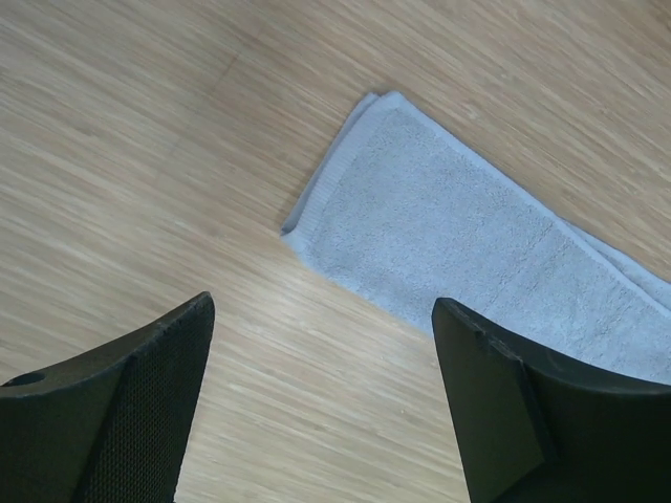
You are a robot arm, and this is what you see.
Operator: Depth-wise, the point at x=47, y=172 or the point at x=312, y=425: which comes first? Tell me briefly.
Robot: The point at x=47, y=172 is closer to the camera.
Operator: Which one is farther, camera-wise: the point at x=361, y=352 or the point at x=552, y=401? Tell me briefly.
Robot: I think the point at x=361, y=352.
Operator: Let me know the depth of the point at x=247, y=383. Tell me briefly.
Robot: Around 315 mm.
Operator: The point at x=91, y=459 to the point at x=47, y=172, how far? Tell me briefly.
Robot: About 258 mm.
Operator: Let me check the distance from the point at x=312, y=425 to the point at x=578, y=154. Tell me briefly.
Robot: They're about 289 mm apart.
